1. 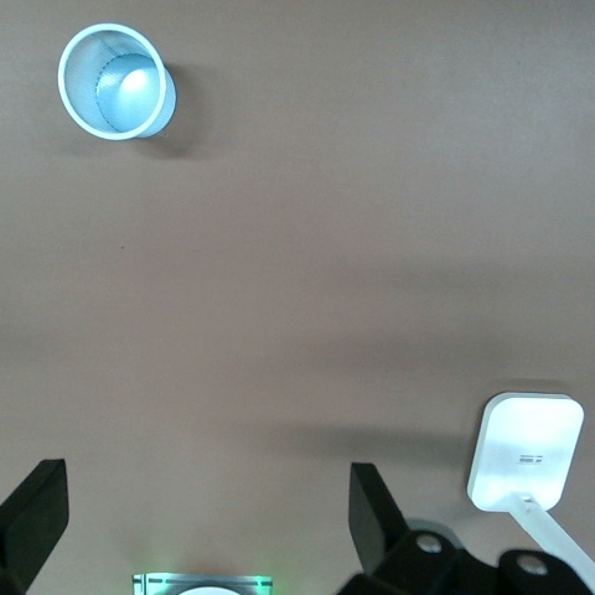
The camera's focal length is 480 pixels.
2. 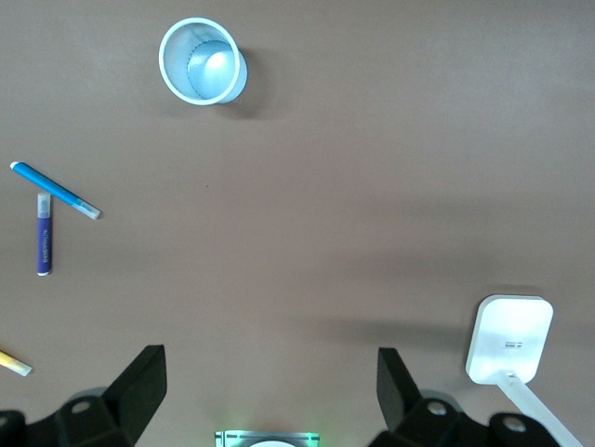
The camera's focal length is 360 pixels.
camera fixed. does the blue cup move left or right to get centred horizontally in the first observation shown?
right
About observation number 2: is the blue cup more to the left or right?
left
